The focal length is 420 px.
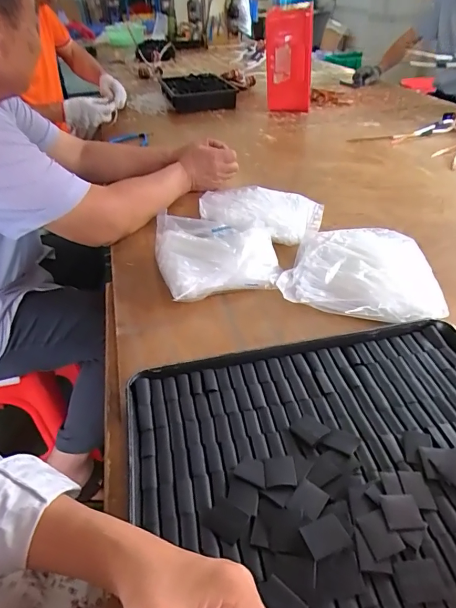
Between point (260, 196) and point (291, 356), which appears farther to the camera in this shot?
point (260, 196)

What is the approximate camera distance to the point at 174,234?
2.203 feet

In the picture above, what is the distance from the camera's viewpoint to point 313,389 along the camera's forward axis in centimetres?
44.7

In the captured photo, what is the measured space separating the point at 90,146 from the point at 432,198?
0.740m

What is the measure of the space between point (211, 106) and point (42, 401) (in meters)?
1.047

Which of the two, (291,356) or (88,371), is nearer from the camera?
(291,356)

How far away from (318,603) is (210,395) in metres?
0.209

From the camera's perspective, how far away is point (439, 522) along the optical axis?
0.331 meters

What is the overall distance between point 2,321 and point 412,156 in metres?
1.018

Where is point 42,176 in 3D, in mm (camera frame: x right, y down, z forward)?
(-281, -194, 633)

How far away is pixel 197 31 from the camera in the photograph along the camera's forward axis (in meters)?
2.424

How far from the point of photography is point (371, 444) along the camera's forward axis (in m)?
0.392

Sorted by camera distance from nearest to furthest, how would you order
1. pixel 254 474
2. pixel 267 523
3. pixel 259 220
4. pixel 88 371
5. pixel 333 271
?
1. pixel 267 523
2. pixel 254 474
3. pixel 333 271
4. pixel 259 220
5. pixel 88 371

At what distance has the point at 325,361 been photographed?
1.580 ft

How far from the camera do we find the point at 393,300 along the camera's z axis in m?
0.547

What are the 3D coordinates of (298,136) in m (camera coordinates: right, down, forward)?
(0.200, -0.476, 1.186)

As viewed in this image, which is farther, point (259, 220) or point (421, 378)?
point (259, 220)

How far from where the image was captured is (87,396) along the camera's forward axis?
39.91 inches

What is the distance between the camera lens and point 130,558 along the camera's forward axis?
269 millimetres

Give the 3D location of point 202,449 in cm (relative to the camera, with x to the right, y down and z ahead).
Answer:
(-2.4, 13.9, 39.9)

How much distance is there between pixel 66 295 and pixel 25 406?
0.279 meters

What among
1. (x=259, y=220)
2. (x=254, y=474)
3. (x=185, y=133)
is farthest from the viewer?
(x=185, y=133)

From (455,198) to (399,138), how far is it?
40.1 cm
